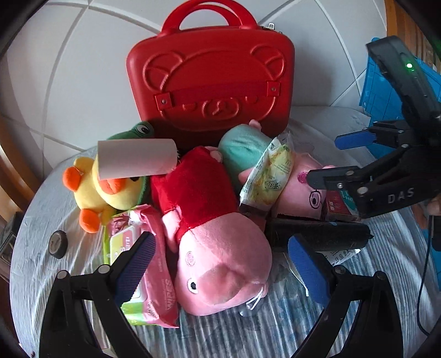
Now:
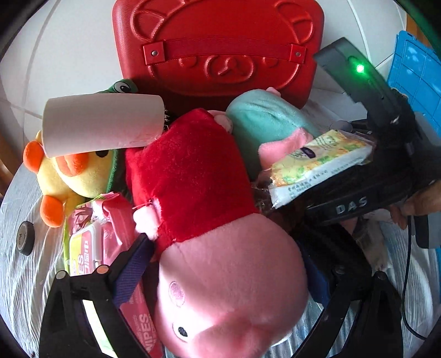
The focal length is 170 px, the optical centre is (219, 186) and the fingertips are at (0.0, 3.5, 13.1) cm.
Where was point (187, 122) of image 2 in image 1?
[192, 158]
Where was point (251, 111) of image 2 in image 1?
[233, 147]
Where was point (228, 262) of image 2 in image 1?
[217, 236]
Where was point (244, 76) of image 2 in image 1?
[232, 113]
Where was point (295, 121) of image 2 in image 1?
[263, 150]
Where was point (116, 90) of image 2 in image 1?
[139, 132]
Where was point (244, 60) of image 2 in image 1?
[231, 102]
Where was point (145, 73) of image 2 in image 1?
[158, 116]
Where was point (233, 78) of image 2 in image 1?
[224, 115]
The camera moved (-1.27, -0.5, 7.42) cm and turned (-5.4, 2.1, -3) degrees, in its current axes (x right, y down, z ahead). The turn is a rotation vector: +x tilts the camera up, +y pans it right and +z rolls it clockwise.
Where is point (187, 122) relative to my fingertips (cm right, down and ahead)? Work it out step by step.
Same point in image 1: (192, 158)
Lens distortion: too large to triangulate
Depth: about 12.1 cm
Right of the camera: about -2.5 cm
Down from the camera: about -4.9 cm
Offset = (right, down, depth) - fingertips = (-2.5, -4.9, 12.1) - (0.0, 3.5, 13.1) = (-2.5, -8.4, -1.0) cm
Would the fingertips close on that exact spot? no
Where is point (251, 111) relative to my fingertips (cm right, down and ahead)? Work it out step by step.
Same point in image 1: (233, 147)
Lens distortion: too large to triangulate
Depth: about 14.0 cm
Right of the camera: about 2.8 cm
Down from the camera: about -6.7 cm
Offset = (right, down, depth) - fingertips = (2.8, -6.7, 14.0) - (0.0, 3.5, 13.1) = (2.8, -10.2, 0.9) cm
Would the fingertips close on that exact spot? no
